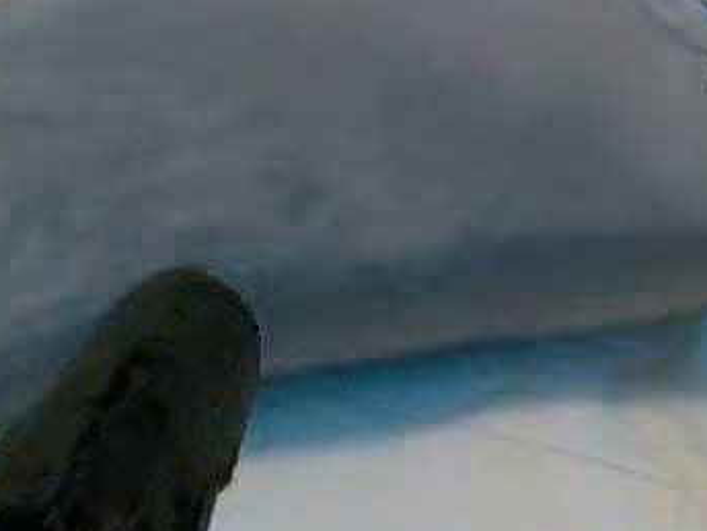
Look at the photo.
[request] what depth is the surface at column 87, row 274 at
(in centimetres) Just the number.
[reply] 26
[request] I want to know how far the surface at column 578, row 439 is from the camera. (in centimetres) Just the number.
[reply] 32
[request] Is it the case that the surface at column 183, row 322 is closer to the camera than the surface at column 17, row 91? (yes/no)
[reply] Yes
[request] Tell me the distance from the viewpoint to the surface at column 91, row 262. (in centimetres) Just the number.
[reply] 26
